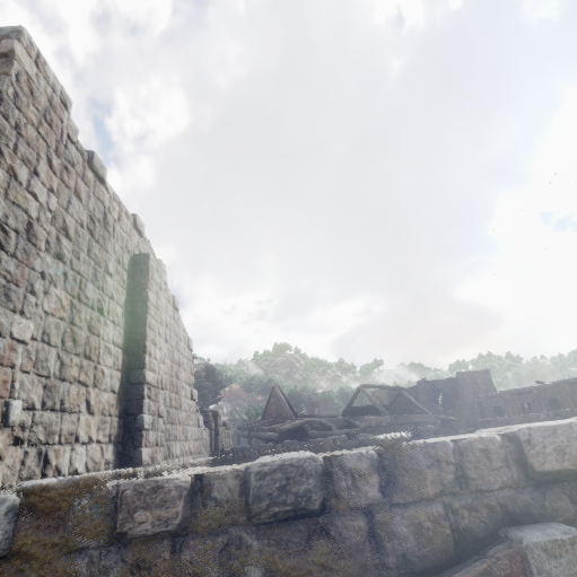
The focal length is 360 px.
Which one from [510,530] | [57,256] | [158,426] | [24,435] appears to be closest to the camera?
[510,530]

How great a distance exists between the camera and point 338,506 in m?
3.06

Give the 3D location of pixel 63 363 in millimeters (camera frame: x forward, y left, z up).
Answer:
(5786, 3663, -1220)

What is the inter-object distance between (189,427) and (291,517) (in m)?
10.9

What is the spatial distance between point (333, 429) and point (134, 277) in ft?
74.8

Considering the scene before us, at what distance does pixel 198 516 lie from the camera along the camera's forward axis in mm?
3000

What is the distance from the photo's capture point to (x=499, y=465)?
10.5 feet

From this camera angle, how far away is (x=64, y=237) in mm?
6154

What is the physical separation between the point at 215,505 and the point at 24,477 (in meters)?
3.42

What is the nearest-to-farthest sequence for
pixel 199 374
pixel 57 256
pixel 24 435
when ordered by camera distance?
pixel 24 435 < pixel 57 256 < pixel 199 374

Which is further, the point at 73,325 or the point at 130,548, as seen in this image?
the point at 73,325

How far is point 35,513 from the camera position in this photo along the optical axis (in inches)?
118

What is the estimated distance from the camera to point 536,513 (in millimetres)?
3051

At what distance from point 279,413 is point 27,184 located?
30.4 meters

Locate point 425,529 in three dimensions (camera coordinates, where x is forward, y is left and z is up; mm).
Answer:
(3004, -1122, -1988)

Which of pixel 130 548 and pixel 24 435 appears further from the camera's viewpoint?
pixel 24 435

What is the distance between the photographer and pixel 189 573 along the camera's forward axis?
2867 mm

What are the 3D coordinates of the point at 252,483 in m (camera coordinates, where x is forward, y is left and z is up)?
(3.06, 0.31, -1.66)

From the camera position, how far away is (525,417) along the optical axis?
70.8 feet

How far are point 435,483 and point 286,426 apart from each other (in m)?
25.1

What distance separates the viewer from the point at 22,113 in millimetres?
4824

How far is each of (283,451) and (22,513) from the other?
567 inches

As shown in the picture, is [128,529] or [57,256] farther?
[57,256]
